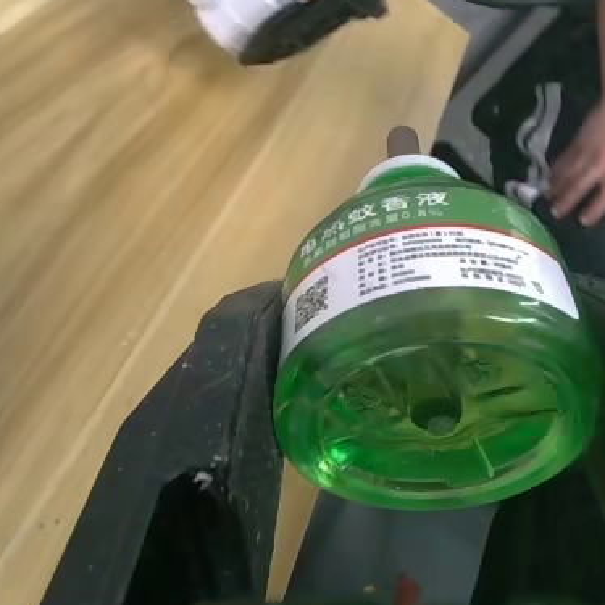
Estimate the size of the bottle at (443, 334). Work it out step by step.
Physical size ~ 4.7 cm
Edge pixels: (428, 509), (458, 180)
Size in pixels = sqrt((458 - 428)**2 + (509 - 180)**2) = 330 px
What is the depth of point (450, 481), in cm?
8.9
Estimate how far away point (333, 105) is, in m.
0.421
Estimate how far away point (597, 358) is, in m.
0.076
